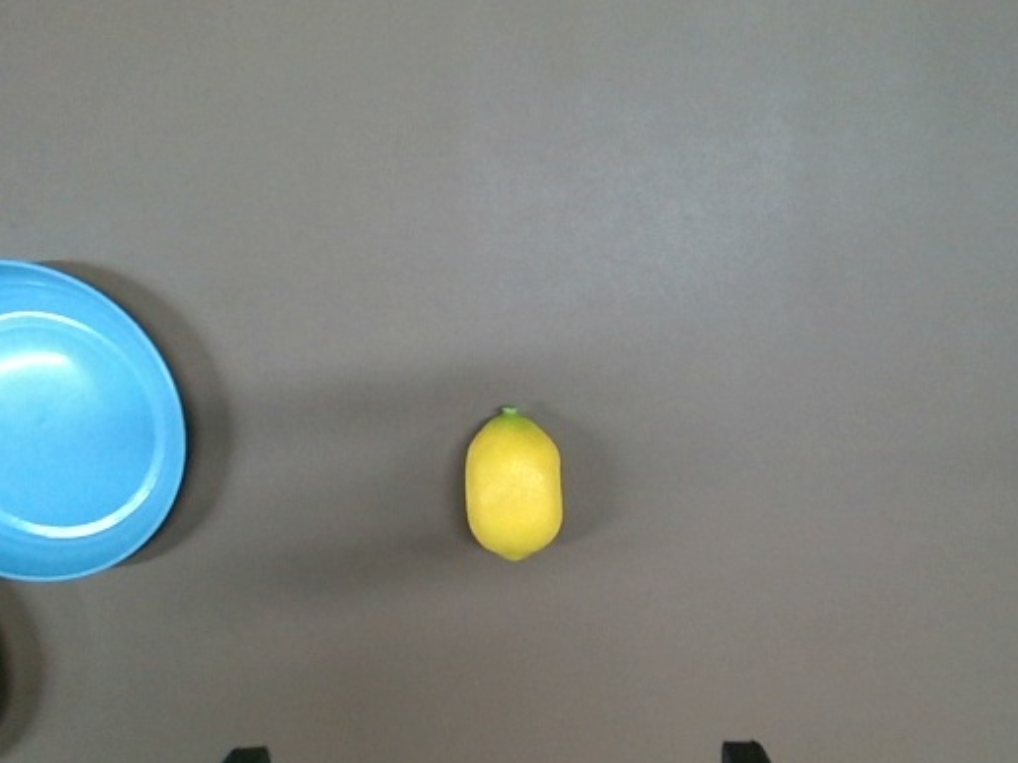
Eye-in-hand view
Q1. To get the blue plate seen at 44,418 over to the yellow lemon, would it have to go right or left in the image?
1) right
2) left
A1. 1) right

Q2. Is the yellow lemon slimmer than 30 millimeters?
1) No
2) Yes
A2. 1) No

